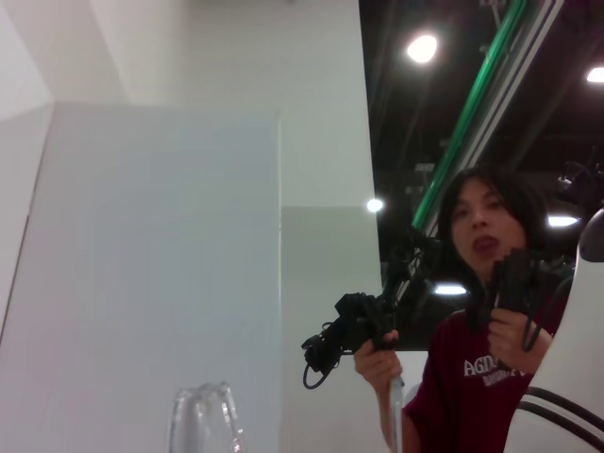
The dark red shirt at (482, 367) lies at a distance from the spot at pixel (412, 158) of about 184 in.
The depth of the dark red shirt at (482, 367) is 42 in.
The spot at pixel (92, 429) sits 31 in from the camera.
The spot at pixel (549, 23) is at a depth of 136 in.
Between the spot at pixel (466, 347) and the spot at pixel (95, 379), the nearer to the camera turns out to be the spot at pixel (95, 379).
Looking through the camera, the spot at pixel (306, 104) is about 99 in away.
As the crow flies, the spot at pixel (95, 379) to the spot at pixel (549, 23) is 138 in.
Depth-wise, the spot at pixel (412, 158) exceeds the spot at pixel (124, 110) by 178 in.
